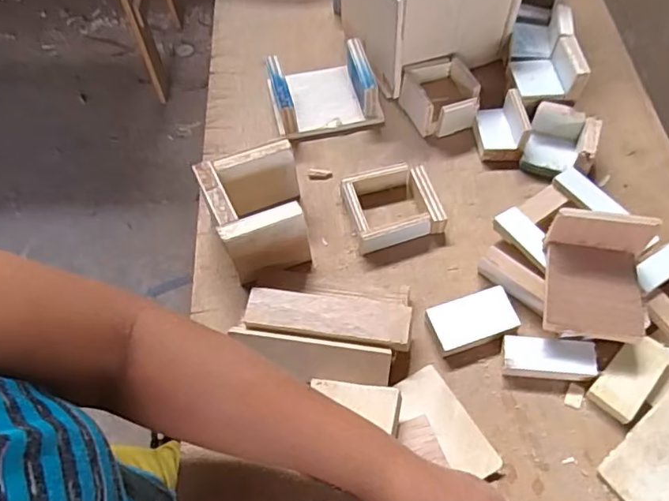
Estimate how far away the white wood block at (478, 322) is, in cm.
51.3
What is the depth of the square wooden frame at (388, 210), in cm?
57.2
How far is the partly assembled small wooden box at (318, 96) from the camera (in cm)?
63.8
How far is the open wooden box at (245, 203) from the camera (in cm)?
53.4
